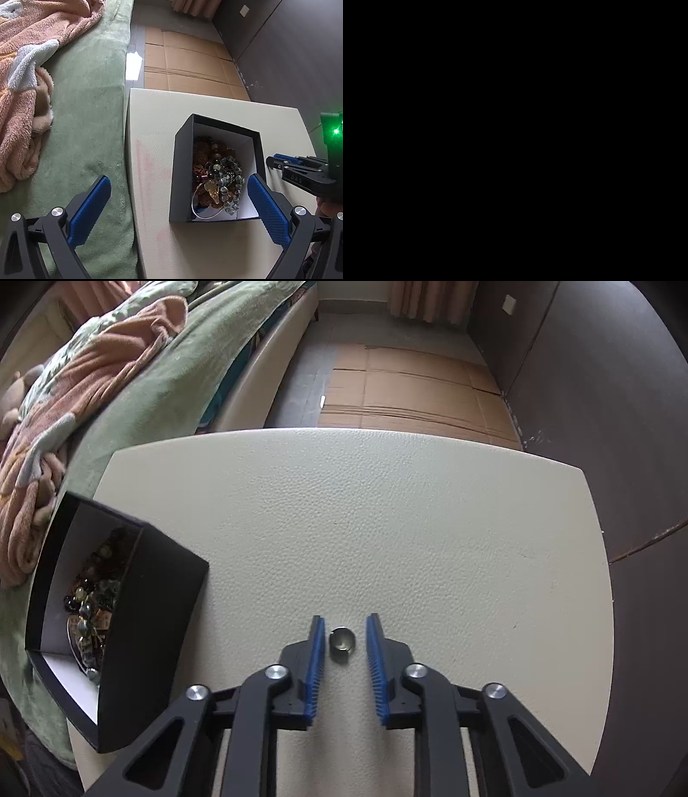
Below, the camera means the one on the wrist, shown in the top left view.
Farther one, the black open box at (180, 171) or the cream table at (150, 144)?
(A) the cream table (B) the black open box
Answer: A
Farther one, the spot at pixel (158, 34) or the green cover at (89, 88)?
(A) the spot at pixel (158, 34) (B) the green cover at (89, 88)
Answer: A
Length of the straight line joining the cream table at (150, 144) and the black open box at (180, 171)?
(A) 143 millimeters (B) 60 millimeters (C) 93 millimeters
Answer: B
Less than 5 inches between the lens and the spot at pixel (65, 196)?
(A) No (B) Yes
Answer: A
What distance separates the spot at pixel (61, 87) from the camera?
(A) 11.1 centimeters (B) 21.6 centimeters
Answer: B
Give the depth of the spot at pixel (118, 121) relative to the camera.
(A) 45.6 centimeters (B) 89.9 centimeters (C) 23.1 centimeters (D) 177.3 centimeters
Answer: C
